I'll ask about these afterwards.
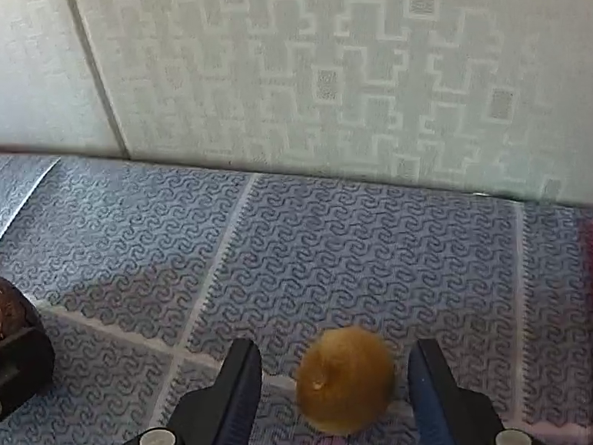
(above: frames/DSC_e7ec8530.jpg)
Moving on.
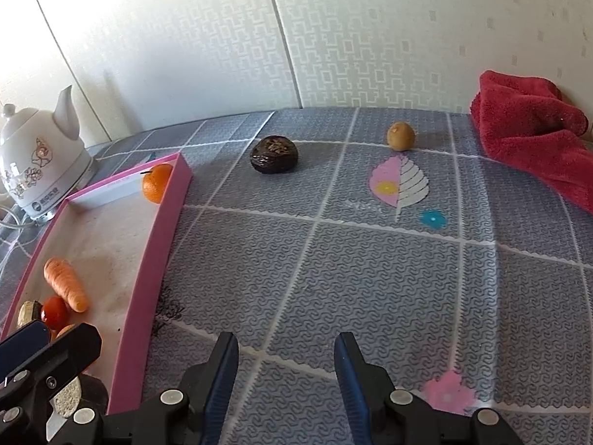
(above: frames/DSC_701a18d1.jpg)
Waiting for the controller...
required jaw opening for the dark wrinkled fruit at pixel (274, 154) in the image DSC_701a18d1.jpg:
0.044 m
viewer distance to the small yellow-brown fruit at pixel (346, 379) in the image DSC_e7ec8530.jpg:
0.115 m
